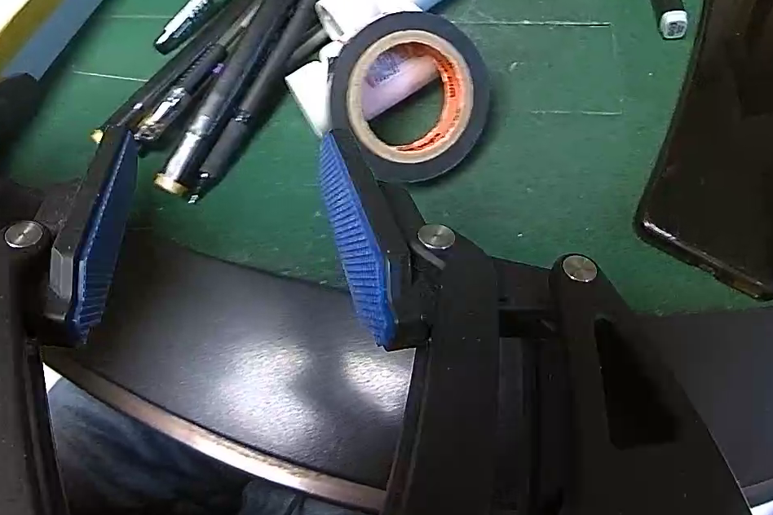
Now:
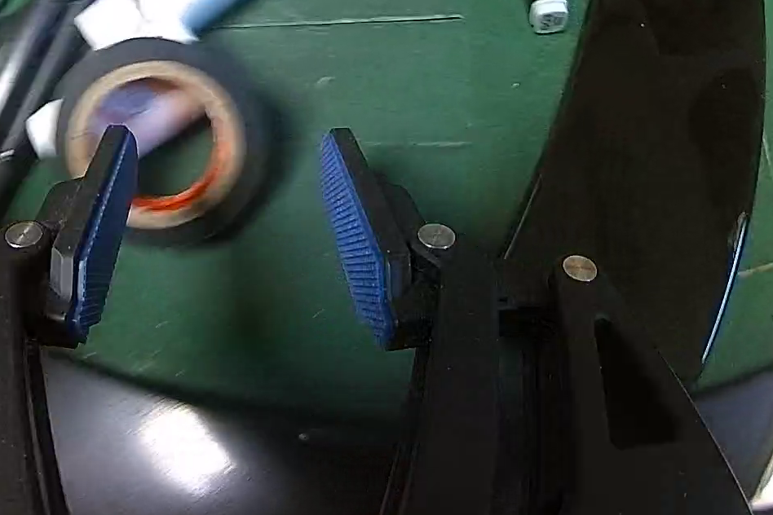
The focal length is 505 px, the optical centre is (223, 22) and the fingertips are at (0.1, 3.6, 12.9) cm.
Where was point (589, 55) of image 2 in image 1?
[702, 54]
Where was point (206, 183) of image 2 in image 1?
[443, 131]
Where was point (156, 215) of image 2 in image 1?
[403, 154]
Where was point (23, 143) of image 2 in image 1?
[259, 106]
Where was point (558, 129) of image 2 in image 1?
[680, 110]
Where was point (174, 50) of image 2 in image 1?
[432, 22]
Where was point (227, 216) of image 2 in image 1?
[453, 160]
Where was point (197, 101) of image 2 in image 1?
[436, 67]
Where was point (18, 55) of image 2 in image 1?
[258, 29]
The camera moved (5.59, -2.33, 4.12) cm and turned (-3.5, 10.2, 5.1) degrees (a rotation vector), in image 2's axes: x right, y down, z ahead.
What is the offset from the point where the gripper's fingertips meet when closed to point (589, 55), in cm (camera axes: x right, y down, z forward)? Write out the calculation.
Match in image 1: (702, 54)
Lens distortion: too large to triangulate
Depth by eye ~ 12.7 cm
Right of the camera ~ 11.5 cm
Down from the camera ~ 1.1 cm
Offset = (right, down, depth) - fingertips = (11.5, 1.1, 12.7) - (0.1, 3.6, 12.9) = (11.4, -2.5, -0.2) cm
Between the fingers? no
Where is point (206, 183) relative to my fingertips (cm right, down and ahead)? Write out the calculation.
Match in image 1: (443, 131)
Lens distortion: too large to triangulate
Depth by eye ~ 14.1 cm
Right of the camera ~ -0.5 cm
Down from the camera ~ 4.7 cm
Offset = (right, down, depth) - fingertips = (-0.5, 4.7, 14.1) - (0.1, 3.6, 12.9) = (-0.6, 1.1, 1.2) cm
Between the fingers? maybe
